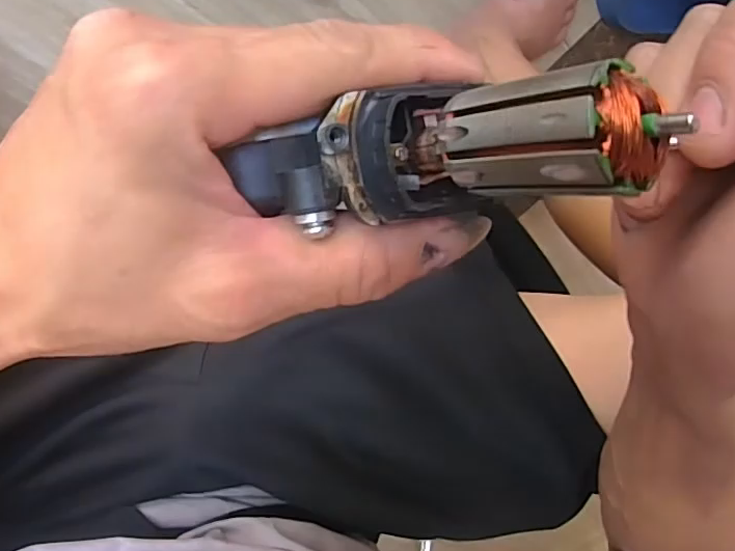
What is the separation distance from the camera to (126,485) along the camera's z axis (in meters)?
0.337

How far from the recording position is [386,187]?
0.465 ft

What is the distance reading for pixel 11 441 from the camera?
1.007 feet

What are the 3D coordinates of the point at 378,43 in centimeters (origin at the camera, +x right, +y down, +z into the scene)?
(0.5, -5.2, 14.0)

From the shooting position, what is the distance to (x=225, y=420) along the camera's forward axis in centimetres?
36.3

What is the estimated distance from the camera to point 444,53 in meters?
0.150

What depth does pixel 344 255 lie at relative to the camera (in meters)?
0.149

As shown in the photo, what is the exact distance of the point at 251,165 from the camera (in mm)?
147

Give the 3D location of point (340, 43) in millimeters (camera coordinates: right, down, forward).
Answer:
(-3, -50, 134)

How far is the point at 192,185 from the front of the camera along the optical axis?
128 millimetres

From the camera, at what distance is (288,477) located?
1.215ft
